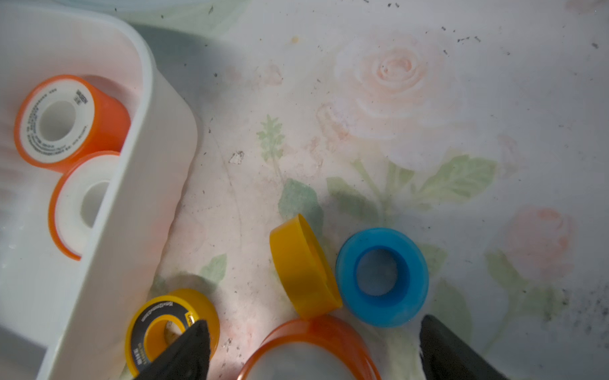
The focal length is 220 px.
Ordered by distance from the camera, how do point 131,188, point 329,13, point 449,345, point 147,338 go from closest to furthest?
1. point 449,345
2. point 131,188
3. point 147,338
4. point 329,13

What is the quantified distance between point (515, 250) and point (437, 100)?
114mm

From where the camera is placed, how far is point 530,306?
0.465 ft

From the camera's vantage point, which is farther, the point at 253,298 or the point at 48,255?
the point at 48,255

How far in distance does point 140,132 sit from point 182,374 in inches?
4.34

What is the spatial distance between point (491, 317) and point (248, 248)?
17.2 cm

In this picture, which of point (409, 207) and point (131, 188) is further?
point (409, 207)

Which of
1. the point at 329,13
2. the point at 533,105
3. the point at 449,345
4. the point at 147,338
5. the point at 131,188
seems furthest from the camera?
the point at 329,13

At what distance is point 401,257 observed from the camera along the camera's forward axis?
13.6 cm

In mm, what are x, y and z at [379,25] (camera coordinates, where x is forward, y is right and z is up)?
(194, 64, 130)

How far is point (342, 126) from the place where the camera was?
180 millimetres

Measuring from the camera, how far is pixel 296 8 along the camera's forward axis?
0.676ft

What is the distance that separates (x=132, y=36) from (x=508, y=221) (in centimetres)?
26.5

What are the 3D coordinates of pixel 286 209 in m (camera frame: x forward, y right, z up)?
(0.171, -0.014, -0.014)

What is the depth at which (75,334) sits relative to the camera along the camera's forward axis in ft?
0.363

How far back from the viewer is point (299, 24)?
20.3 centimetres

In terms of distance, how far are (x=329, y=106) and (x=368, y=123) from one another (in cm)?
3.4

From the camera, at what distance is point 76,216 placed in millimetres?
158

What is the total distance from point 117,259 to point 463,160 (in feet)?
0.766

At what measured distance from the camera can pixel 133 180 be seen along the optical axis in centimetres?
12.6

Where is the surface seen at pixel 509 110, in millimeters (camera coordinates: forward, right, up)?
(169, 155, 56)

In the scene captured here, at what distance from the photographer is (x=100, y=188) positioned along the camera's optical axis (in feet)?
0.538

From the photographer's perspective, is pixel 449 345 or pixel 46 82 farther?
pixel 46 82
